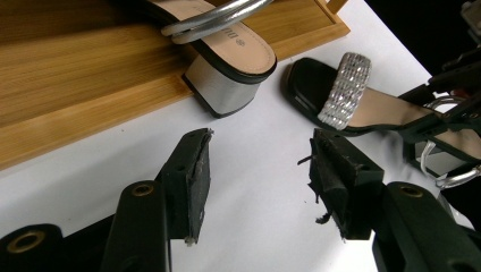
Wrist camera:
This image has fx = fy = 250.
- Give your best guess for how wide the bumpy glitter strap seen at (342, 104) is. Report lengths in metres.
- About 0.029 metres, judging by the image.
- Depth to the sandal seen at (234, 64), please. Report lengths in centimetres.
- Roughly 16.6 centimetres.
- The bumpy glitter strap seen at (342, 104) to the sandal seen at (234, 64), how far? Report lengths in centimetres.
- Roughly 13.1 centimetres in a straight line.
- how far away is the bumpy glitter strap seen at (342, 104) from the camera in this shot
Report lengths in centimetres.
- The camera is 24.3 centimetres from the bumpy glitter strap seen at (342, 104).
